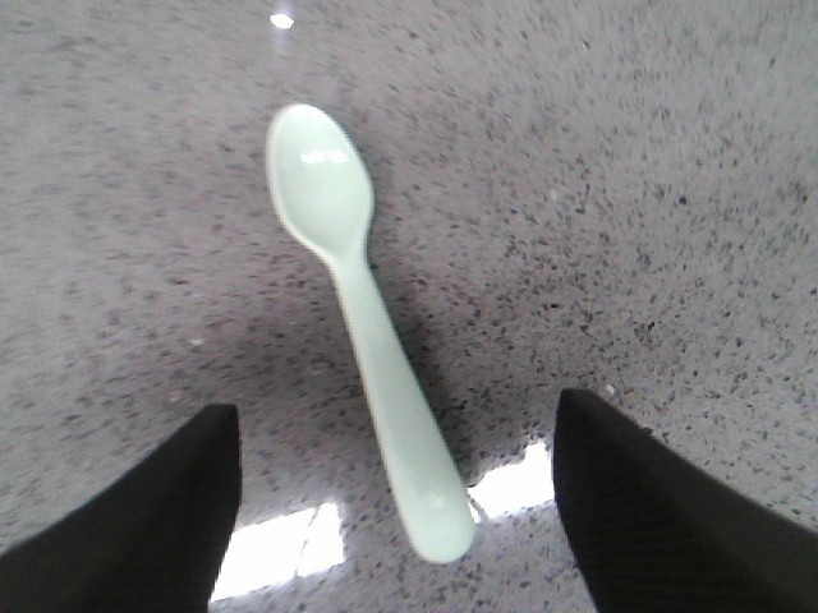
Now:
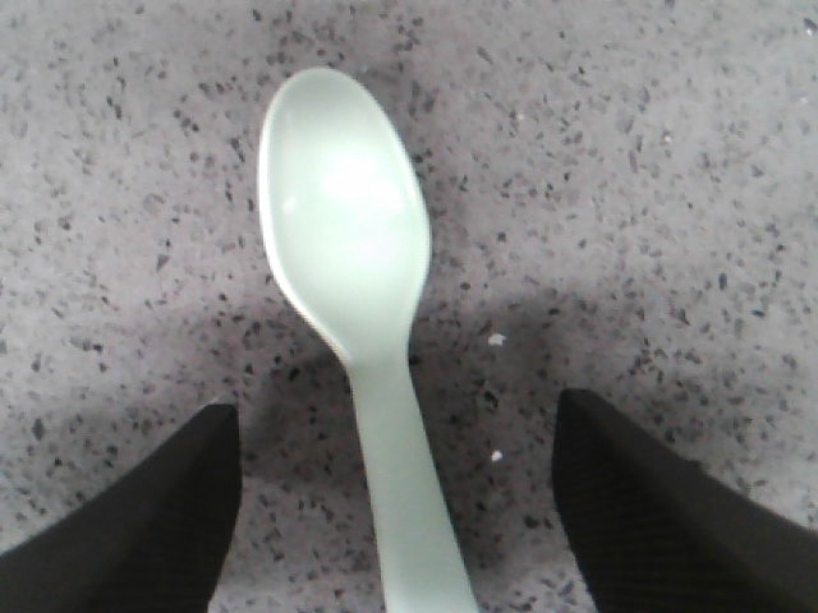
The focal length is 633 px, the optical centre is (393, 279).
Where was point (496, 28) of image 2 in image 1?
[399, 73]
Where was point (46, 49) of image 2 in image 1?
[135, 122]
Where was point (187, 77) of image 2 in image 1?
[219, 126]
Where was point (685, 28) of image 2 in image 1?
[513, 57]
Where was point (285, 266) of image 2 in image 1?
[288, 220]
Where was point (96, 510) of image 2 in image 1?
on the gripper
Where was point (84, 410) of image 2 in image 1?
[179, 324]
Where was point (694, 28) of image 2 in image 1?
[518, 56]
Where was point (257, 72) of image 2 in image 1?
[259, 117]
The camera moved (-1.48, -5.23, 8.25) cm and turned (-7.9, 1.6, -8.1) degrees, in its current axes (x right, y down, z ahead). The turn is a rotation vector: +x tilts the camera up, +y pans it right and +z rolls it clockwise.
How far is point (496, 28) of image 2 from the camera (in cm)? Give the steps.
Match in image 1: (399, 73)
Lens distortion: small
Without the rotation = (399, 73) rotated by (7.9, -1.6, 8.1) degrees = (418, -26)
Parallax in x = 418 - 496 = -78 px
Pixels from centre = 418 - 393 = 25 px
Depth = (focal length * move right - pixels from centre * move ahead) / parallax = (633 * (-1.48) - 25 * 8.25) / (-78) = (-936.84 - 206.25) / (-78) = -1143.09 / (-78) = 14.7 cm
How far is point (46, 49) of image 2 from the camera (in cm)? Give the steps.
Match in image 1: (135, 122)
Lens distortion: small
Without the rotation = (135, 122) rotated by (7.9, -1.6, 8.1) degrees = (133, -16)
Parallax in x = 133 - 46 = 87 px
Pixels from centre = 133 - 393 = -260 px
Depth = (focal length * move right - pixels from centre * move ahead) / parallax = (633 * (-1.48) - (-260) * 8.25) / 87 = (-936.84 - (-2145)) / 87 = 1208.16 / 87 = 13.9 cm
